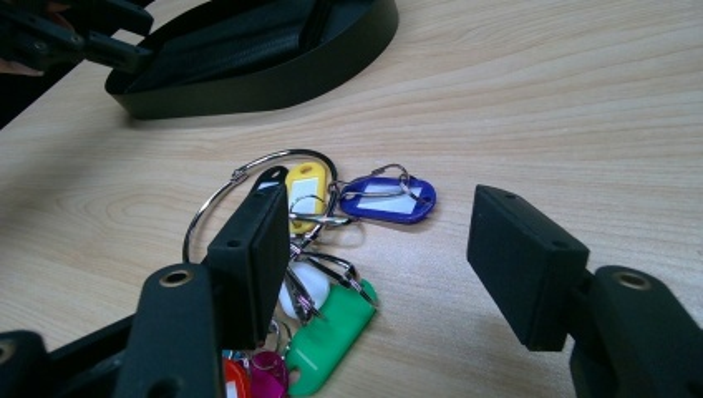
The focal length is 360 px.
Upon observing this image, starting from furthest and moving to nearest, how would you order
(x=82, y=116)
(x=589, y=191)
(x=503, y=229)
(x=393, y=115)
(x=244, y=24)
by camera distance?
(x=82, y=116), (x=244, y=24), (x=393, y=115), (x=589, y=191), (x=503, y=229)

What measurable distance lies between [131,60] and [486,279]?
29.6 cm

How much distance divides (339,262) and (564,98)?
0.420ft

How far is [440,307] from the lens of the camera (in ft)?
0.417

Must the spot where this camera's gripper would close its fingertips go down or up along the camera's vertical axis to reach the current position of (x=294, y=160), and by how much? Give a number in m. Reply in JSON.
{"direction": "up", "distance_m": 0.029}

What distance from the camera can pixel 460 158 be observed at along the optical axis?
6.53 inches

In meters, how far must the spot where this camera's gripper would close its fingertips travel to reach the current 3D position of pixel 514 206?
0.040

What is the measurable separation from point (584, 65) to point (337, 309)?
164 mm

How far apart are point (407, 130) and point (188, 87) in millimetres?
171

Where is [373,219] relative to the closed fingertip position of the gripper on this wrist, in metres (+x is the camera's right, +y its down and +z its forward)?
(0.001, 0.003, 0.048)

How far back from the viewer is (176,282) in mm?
68

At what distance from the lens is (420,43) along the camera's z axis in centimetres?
23.9

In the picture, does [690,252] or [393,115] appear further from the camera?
[393,115]

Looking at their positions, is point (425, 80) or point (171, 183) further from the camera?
point (171, 183)

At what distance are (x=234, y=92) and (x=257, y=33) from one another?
0.079 meters

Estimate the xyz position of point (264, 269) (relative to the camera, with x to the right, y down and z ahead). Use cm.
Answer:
(-1.9, 1.5, 7.7)

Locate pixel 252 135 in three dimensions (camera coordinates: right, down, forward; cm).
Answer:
(-6.6, -4.3, 24.4)

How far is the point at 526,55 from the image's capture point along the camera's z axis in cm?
19.4

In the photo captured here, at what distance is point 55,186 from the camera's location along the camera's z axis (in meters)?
0.311

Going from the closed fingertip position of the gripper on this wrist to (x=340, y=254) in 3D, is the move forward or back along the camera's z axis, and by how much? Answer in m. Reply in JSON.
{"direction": "forward", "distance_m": 0.044}

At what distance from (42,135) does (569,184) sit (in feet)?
1.713

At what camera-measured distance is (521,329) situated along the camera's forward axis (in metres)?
0.078

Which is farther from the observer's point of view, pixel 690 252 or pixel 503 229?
pixel 690 252

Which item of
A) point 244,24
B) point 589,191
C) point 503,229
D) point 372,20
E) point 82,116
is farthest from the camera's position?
point 82,116

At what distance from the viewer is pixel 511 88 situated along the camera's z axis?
0.596ft

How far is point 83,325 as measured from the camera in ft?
0.615

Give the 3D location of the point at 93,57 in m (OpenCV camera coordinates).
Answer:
(-0.187, -0.103, 0.260)
